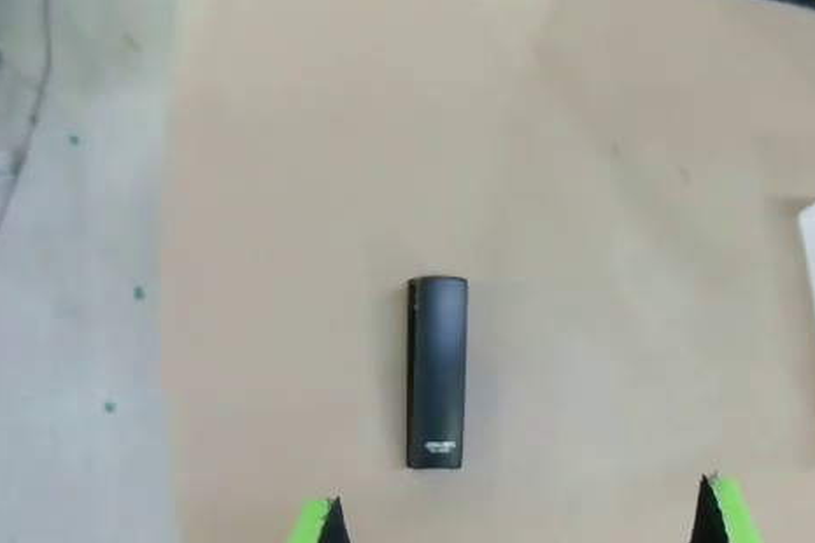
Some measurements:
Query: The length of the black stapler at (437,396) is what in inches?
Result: Maybe 4.3 in.
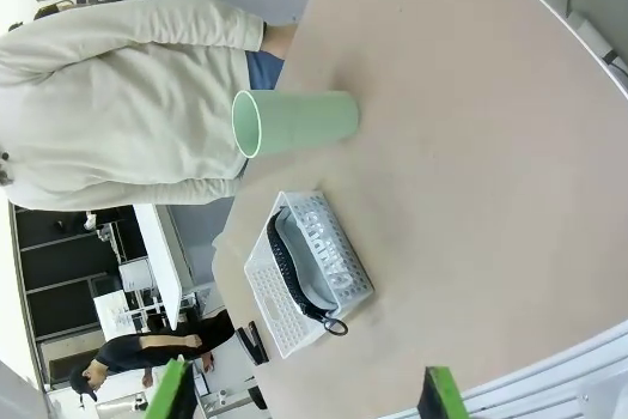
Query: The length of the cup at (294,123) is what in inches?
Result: Maybe 6.3 in.
